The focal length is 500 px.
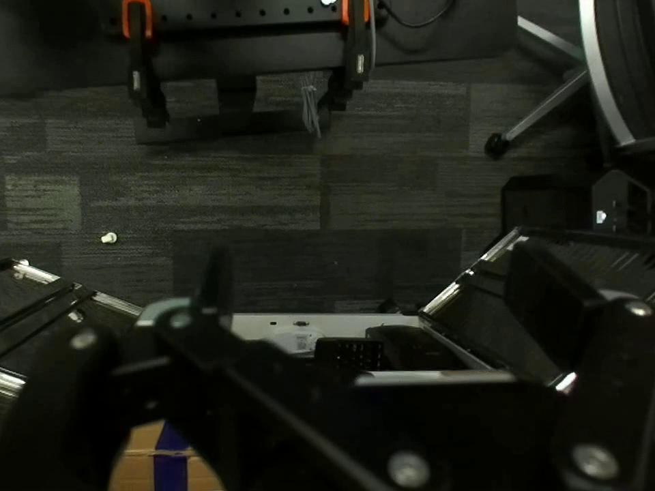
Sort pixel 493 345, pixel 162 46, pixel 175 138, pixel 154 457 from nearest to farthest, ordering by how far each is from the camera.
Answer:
1. pixel 162 46
2. pixel 154 457
3. pixel 493 345
4. pixel 175 138

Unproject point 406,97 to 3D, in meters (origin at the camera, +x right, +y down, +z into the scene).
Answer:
(0.249, -0.466, 1.582)

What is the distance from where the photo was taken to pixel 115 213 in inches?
57.97

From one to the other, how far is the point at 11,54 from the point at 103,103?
40.17 inches

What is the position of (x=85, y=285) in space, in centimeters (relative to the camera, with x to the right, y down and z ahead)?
(-73.4, 12.1, 147.4)

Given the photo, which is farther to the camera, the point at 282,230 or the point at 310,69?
the point at 282,230

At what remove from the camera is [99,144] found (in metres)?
1.45

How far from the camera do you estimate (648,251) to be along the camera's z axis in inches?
42.21

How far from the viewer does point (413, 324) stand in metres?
1.49

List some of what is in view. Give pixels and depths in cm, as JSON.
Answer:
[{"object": "cardboard box", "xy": [135, 470], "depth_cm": 72.0}]

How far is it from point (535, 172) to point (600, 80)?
0.44 meters

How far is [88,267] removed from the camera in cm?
147.1

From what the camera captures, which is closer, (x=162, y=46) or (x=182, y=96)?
(x=162, y=46)

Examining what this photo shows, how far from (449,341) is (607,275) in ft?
1.26

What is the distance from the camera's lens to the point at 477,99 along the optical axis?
1.61 m

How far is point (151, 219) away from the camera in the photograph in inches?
58.64

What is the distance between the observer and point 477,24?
1.861 feet

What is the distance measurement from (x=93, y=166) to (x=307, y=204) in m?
0.66
